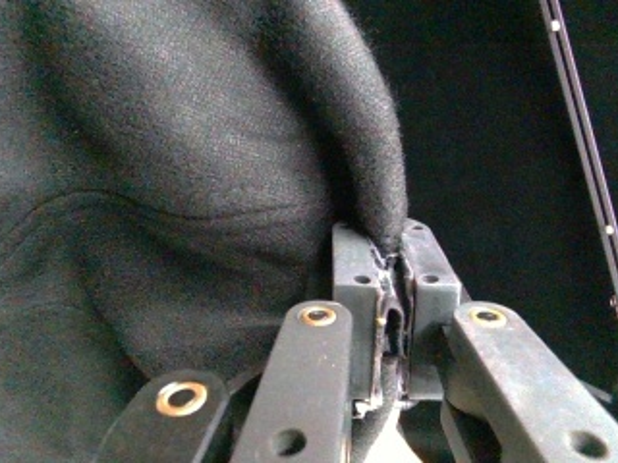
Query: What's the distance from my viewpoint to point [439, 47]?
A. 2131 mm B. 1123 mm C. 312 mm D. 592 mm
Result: B
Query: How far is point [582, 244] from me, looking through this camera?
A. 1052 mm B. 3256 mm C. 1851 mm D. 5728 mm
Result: A
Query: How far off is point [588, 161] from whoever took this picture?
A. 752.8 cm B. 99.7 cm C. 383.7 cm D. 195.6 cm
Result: B
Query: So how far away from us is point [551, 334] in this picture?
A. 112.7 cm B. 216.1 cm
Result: A
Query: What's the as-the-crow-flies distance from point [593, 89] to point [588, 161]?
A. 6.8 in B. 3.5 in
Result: A
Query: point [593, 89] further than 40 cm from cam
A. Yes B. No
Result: A
